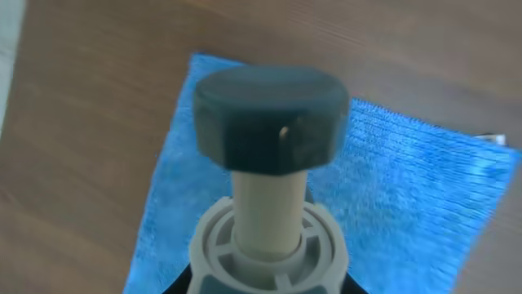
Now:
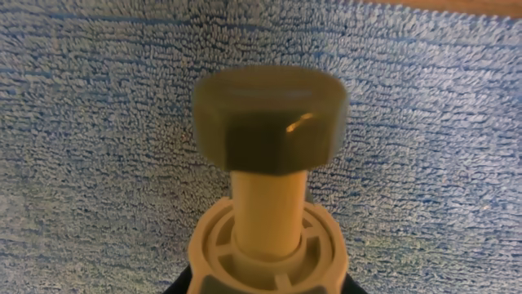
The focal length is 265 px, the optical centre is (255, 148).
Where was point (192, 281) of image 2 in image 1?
on the gripper
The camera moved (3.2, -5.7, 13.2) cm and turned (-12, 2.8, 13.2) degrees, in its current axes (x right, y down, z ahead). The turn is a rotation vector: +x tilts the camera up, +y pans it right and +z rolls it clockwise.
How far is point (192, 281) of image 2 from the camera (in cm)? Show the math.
Same point in image 1: it moves with the camera, so can't triangulate
Estimated depth ≈ 6.5 cm
